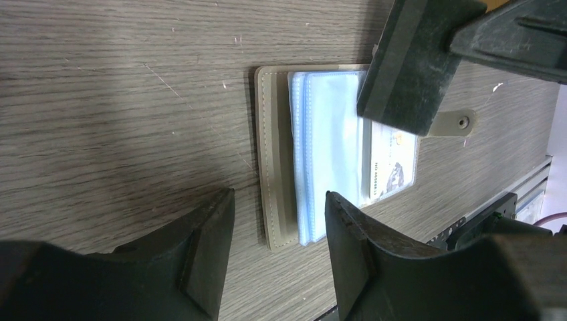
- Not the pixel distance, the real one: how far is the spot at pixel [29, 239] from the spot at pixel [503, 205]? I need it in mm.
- The spot at pixel [503, 205] lies at a distance from the spot at pixel [29, 239] of about 508 mm.
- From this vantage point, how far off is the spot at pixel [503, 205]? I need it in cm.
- In camera coordinates, the spot at pixel [503, 205] has a depth of 40.7 cm.
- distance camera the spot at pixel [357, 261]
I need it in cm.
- The spot at pixel [357, 261] appears at a camera distance of 8.2 cm.
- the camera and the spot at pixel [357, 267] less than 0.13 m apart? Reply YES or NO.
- YES
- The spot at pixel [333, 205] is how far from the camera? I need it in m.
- The distance between the lens and the spot at pixel [333, 205] is 0.121 m.
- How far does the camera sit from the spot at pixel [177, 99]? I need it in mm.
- From the lens, the spot at pixel [177, 99] is about 127 mm away.
